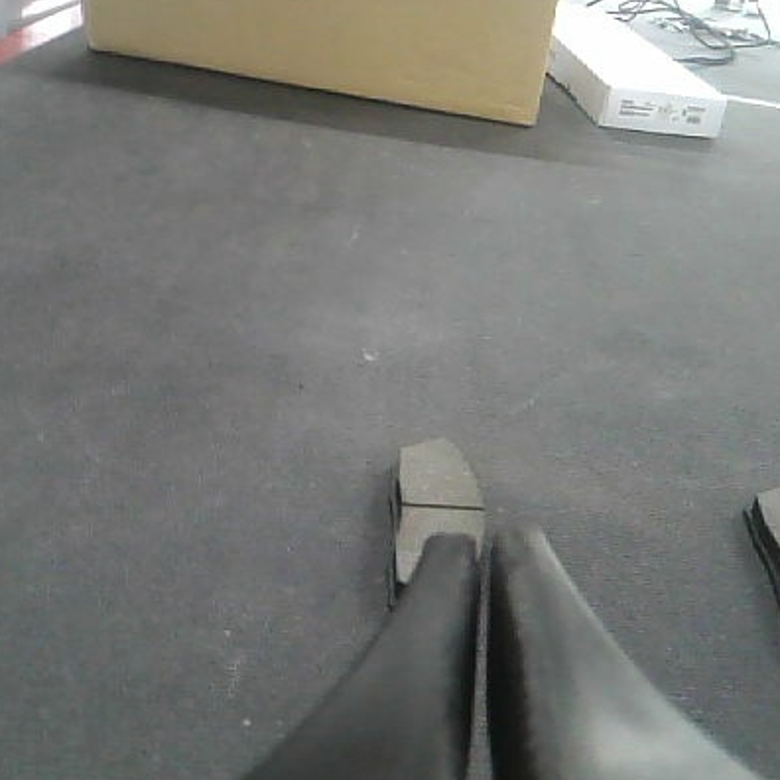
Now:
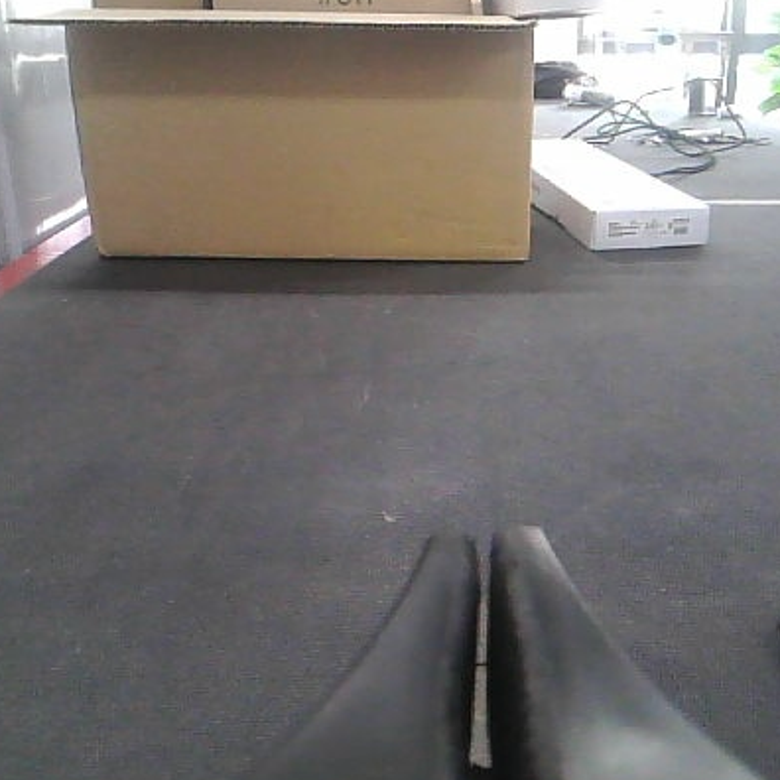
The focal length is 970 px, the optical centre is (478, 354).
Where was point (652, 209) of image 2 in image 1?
[668, 94]
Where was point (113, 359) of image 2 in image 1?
[95, 157]
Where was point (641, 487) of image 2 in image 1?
[624, 364]
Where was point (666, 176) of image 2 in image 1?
[686, 63]
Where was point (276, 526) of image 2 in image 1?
[253, 347]
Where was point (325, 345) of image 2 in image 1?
[318, 178]
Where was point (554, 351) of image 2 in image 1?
[551, 220]
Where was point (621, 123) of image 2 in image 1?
[645, 1]
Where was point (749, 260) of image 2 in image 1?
[757, 161]
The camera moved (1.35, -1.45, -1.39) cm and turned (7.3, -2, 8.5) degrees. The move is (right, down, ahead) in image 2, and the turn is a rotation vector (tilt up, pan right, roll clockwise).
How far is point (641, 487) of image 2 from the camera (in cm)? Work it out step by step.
Same point in image 1: (624, 364)
Lens distortion: small
With the camera's turn undone = (624, 364) rotated by (-7.3, 2, -8.5) degrees = (669, 464)
Disparity in x = 669 − 641 = 28 px
Pixels from centre = 669 − 478 = 191 px
Depth = (focal length × move right − pixels from centre × move ahead) / disparity = (970 × 1.35 − 191 × (-1.39)) / 28 = (1309.5 − (-265.49)) / 28 = 1574.99 / 28 = 56.2 cm
